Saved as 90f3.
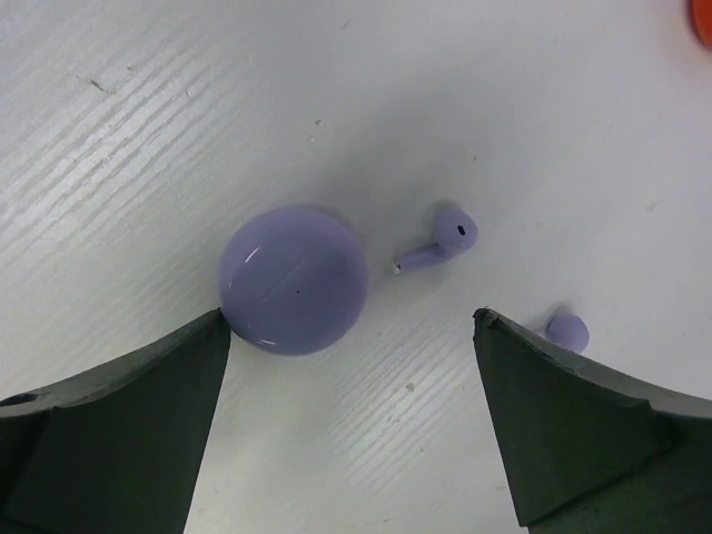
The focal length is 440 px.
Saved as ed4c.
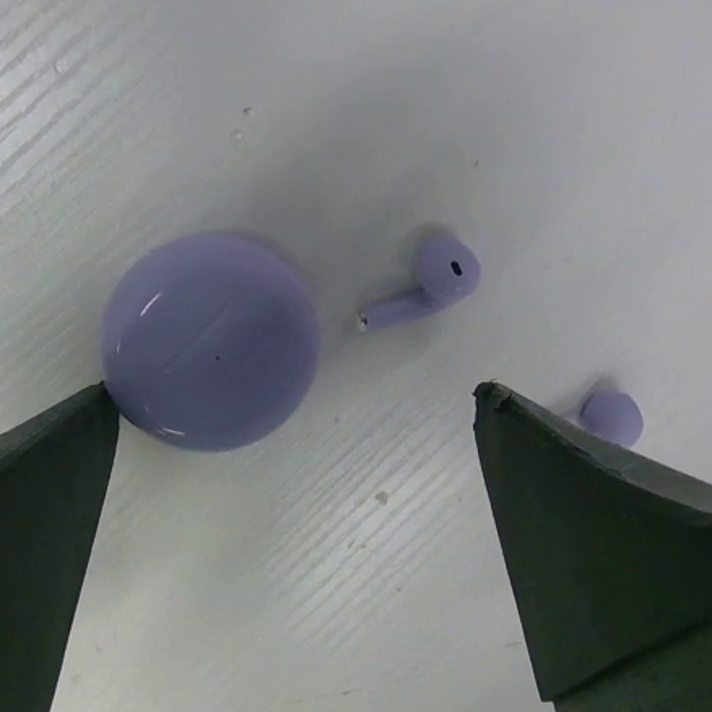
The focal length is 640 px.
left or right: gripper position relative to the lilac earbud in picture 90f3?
left
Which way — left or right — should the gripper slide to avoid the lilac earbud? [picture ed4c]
left
